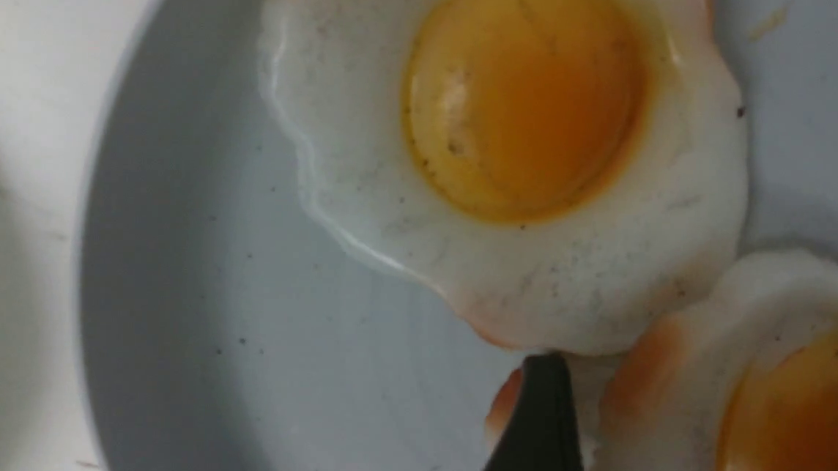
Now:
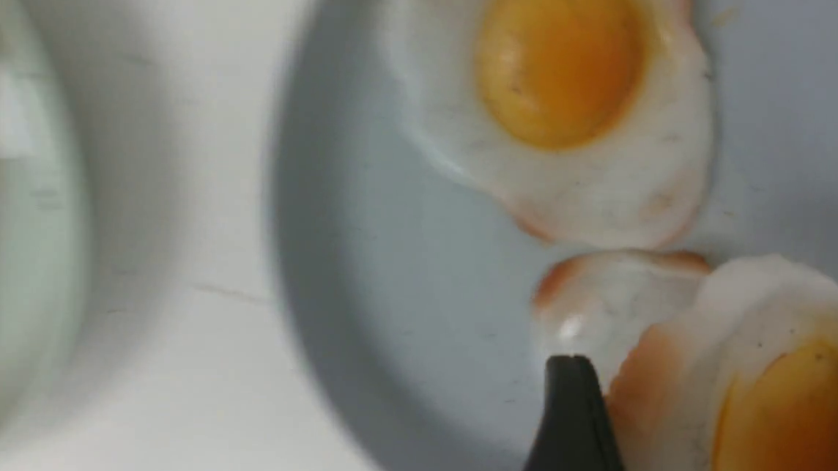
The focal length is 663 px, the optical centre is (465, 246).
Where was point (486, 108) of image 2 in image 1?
[415, 172]
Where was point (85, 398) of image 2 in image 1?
out of view
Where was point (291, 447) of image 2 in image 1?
out of view
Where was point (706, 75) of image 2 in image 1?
[738, 110]
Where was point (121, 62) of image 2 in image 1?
out of view
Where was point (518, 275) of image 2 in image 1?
[477, 388]
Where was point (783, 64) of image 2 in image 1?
out of view
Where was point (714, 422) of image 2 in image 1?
moved
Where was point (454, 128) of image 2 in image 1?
[372, 200]
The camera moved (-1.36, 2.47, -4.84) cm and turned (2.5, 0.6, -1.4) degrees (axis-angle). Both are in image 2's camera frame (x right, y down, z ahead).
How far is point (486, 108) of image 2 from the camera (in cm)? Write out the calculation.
Match in image 1: (415, 172)
Lens distortion: small
Corrected for the turn = (415, 172) rotated by (-2.5, -0.6, 1.4) degrees = (410, 200)
Parallax in y = 200 − 108 = 92 px
Pixels from centre = 200 − 246 = -46 px
Depth = (focal length × move down − pixels from centre × move ahead) / parallax = (663 × 2.47 − (-46) × (-4.84)) / 92 = (1637.61 − 222.64) / 92 = 1414.97 / 92 = 15.4 cm
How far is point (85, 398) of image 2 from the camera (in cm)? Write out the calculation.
Match in image 1: out of view, so can't triangulate
Depth by eye ≈ 17.5 cm
